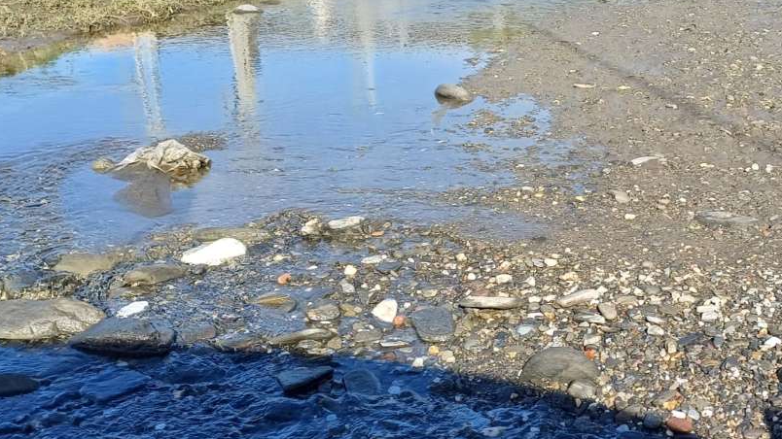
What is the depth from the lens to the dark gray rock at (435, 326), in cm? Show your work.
Opposite edges: (410, 322), (455, 322)
Real size across the view ≈ 16.5 cm
Size in pixels = 455 - 410 = 45 px
Focal length ≈ 1040 px
Distance = focal length · real size / size in pixels = 1040 · 16.5 / 45 = 381.3 cm
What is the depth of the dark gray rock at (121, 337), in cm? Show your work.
Opposite edges: (70, 338), (174, 338)
Real size across the view ≈ 37.6 cm
Size in pixels = 174 - 70 = 104 px
Distance = focal length · real size / size in pixels = 1040 · 37.6 / 104 = 376.0 cm
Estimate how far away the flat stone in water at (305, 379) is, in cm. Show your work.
Opposite edges: (278, 383), (333, 372)
Real size across the view ≈ 18.7 cm
Size in pixels = √((333 - 278)² + (383 - 372)²) = 56 px
Distance = focal length · real size / size in pixels = 1040 · 18.7 / 56 = 347.3 cm
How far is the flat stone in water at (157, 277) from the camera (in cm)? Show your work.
Opposite edges: (119, 279), (186, 272)
Real size across the view ≈ 27.8 cm
Size in pixels = √((186 - 119)² + (279 - 272)²) = 67 px
Distance = focal length · real size / size in pixels = 1040 · 27.8 / 67 = 431.5 cm
